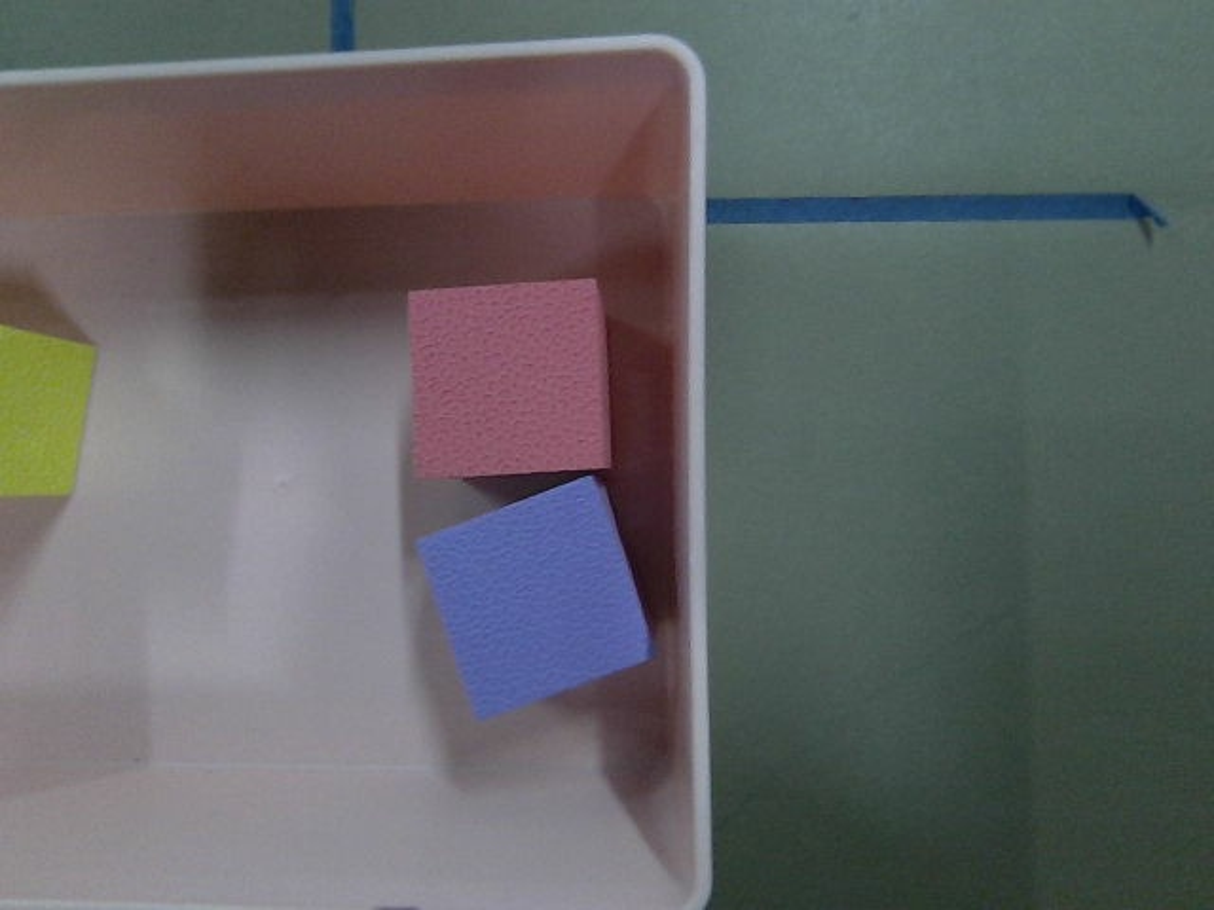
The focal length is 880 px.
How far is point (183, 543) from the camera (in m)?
0.35
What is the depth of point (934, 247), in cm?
33.6
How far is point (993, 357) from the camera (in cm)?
33.3
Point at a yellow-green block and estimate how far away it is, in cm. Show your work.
Location: (44, 370)
Opposite edges: (47, 338), (47, 495)
Apparent size = 495 − 338 = 157 px
True size ≈ 6.1 cm
Depth = focal length × true size / apparent size = 880 × 6.1 / 157 = 34.2 cm
